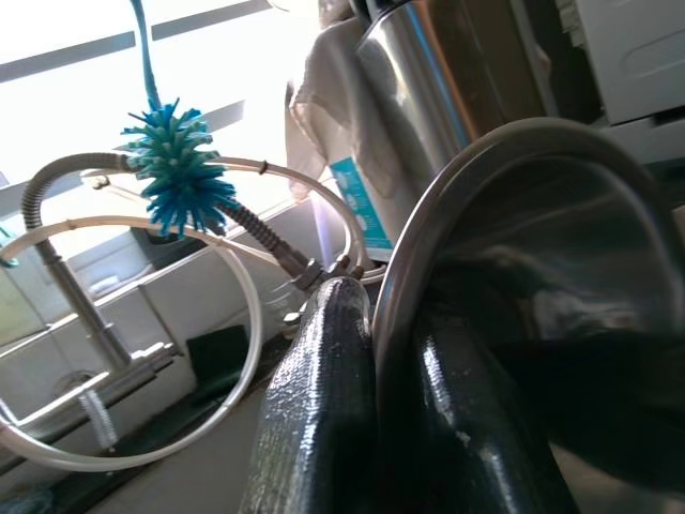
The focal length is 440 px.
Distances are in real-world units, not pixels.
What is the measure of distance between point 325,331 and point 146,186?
0.778 feet

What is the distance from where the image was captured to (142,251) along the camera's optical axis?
1.560 feet

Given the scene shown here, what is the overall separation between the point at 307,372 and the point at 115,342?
1.236 feet

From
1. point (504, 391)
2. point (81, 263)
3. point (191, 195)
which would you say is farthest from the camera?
point (81, 263)

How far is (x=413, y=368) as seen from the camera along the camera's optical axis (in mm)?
70

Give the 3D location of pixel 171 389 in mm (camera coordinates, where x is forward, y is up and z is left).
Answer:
(430, -134, 177)

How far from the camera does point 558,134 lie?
0.325 feet

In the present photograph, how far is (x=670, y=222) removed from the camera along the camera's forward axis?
0.127 meters

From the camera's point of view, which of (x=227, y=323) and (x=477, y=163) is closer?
(x=477, y=163)

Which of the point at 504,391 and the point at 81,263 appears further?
the point at 81,263

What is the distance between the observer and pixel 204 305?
0.452m

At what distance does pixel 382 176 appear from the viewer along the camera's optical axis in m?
0.400

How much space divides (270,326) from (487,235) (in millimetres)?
363

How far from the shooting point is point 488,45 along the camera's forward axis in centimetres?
31.8

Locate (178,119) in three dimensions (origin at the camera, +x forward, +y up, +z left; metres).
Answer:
(0.285, 0.092, 0.113)

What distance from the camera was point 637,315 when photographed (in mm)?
141

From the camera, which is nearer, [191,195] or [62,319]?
[191,195]

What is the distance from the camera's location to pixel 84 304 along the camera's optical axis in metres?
0.369

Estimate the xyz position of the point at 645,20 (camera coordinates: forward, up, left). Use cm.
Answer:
(46.7, 25.9, -32.9)

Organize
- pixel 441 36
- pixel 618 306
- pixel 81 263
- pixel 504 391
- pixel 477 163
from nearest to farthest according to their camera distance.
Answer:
pixel 504 391 → pixel 477 163 → pixel 618 306 → pixel 441 36 → pixel 81 263

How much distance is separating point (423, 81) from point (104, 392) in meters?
0.369

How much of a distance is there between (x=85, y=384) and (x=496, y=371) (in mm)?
400

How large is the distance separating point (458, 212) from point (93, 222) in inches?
14.77
